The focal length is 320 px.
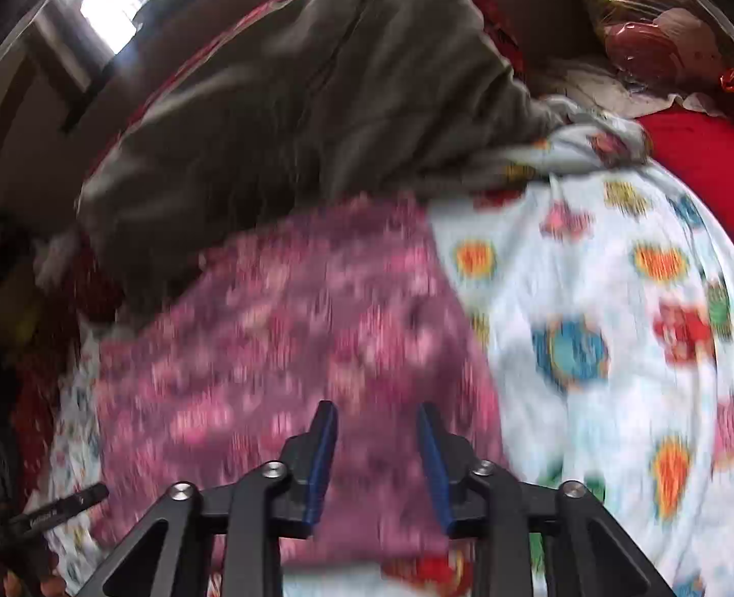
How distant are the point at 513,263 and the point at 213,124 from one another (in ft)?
1.01

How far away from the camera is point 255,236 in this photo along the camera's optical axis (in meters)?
0.31

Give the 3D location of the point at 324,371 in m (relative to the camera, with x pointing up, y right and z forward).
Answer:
(-0.046, -0.027, 0.196)

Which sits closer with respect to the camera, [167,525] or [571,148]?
[167,525]

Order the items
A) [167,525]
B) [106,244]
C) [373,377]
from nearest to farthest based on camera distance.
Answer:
[167,525] → [373,377] → [106,244]

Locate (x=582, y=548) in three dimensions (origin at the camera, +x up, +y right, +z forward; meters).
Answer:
(-0.053, 0.048, 0.039)

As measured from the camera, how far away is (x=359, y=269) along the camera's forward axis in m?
0.23

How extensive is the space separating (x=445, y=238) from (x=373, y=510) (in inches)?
8.13

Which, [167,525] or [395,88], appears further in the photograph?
[395,88]

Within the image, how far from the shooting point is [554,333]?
16.1 centimetres

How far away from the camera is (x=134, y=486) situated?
19.0 centimetres

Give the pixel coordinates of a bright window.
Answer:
[112,3]

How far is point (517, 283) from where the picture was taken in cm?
19.6

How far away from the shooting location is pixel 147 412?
0.25m

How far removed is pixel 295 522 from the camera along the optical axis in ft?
0.20

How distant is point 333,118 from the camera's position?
26.2cm

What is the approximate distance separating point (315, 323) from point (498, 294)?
12.9 centimetres

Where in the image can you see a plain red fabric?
(713,156)

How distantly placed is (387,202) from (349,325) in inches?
5.05
